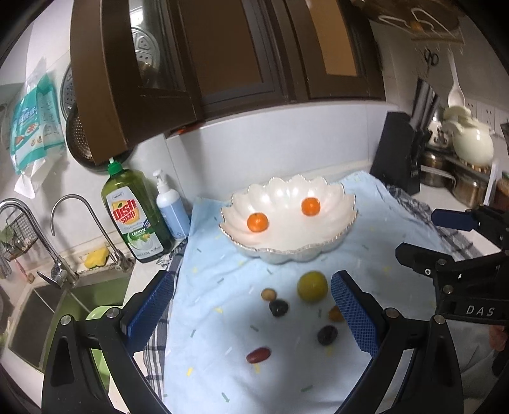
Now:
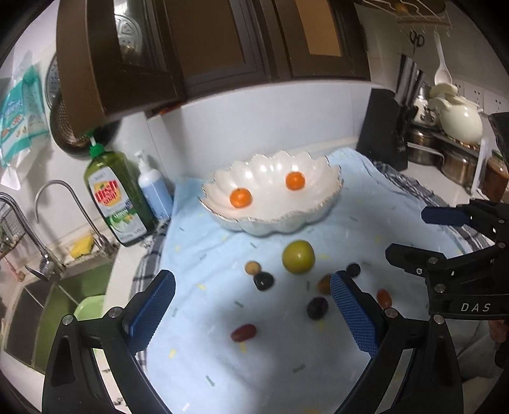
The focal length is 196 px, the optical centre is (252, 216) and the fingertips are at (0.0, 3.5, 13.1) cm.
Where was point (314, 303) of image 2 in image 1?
[325, 331]
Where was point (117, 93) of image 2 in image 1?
[139, 122]
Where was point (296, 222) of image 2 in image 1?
[312, 254]
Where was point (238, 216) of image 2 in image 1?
[255, 243]
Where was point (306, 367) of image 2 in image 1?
[313, 388]
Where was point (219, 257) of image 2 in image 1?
[236, 282]
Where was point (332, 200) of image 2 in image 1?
[347, 230]
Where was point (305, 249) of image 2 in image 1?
[319, 279]
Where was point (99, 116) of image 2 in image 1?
[121, 147]
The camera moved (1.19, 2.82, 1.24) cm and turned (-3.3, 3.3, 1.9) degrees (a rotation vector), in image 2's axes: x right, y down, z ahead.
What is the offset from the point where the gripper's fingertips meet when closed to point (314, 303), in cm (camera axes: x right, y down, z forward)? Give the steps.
Same point in image 1: (325, 331)
Lens distortion: too large to triangulate
Estimated depth ≈ 20.5 cm
Right of the camera ≈ 7.3 cm
Down from the camera ≈ 10.2 cm
Offset = (right, down, depth) - fingertips = (7.3, 10.2, 20.5) - (0.0, 3.5, 13.1) = (7.3, 6.7, 7.4) cm
Would closing now pinch that exact spot? no
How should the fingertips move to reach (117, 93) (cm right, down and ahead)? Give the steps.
Same point in image 1: (139, 122)
Lens distortion: too large to triangulate
Estimated depth ≈ 15.3 cm
Right of the camera ≈ -15.6 cm
Down from the camera ≈ -14.3 cm
Offset = (right, down, depth) - fingertips = (-15.6, -14.3, 15.3) - (0.0, 3.5, 13.1) = (-15.6, -17.8, 2.2) cm
Would closing now pinch that exact spot? no
